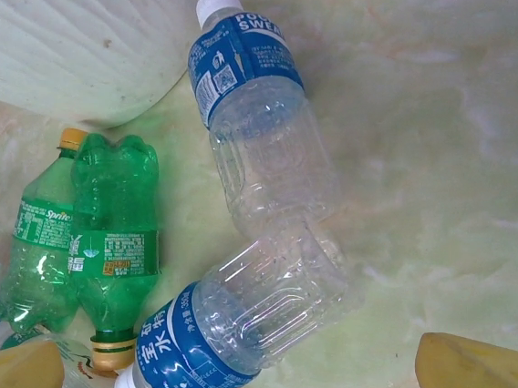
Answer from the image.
1. How wide is the green bottle near <114, 236>, so I know how far to open the claw?
[A] 12.2 cm
[B] 5.7 cm
[C] 25.9 cm
[D] 55.1 cm
B
2. Please tell me how long the green bottle near <114, 236> is.
[A] 5.7 cm
[B] 3.4 cm
[C] 9.3 cm
[D] 15.4 cm
D
3. Estimate the camera's range to the green bottle near <114, 236>.
[A] 23.1 cm
[B] 40.7 cm
A
